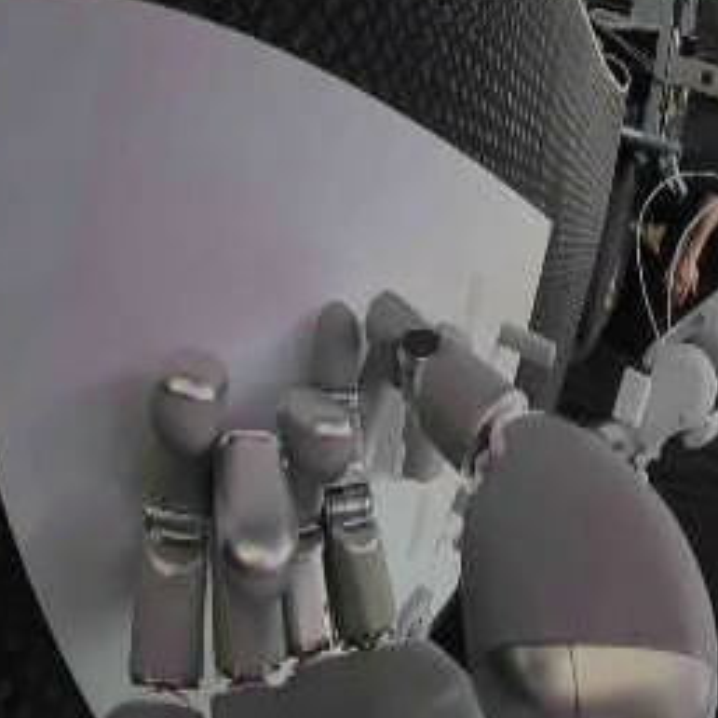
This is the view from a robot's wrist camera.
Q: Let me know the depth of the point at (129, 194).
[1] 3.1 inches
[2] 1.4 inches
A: 1
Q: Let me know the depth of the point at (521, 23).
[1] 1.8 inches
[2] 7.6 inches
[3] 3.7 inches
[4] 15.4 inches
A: 2
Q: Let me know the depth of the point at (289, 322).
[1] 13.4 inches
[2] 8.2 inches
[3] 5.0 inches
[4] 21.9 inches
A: 3
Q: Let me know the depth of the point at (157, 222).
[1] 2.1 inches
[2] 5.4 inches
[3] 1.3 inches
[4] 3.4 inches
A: 4
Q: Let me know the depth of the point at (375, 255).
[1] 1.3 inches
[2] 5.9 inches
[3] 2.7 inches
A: 2
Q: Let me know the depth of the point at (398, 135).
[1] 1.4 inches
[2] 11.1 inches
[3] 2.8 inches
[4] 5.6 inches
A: 4
